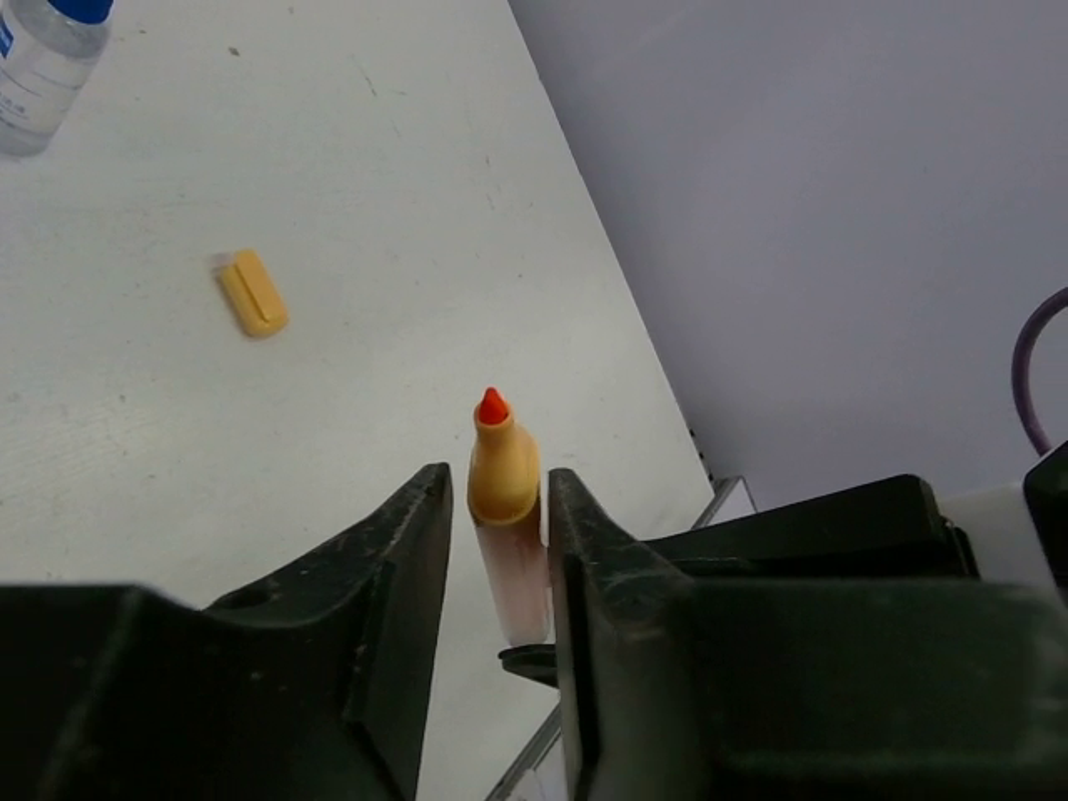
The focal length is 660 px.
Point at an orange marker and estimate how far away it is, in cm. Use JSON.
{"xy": [506, 466], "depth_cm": 13.0}
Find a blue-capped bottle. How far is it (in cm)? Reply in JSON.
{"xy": [54, 40], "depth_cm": 24.2}
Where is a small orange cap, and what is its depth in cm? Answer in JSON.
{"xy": [491, 409], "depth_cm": 12.6}
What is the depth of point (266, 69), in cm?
41.8
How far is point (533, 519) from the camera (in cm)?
13.9
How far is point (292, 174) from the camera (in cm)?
41.2
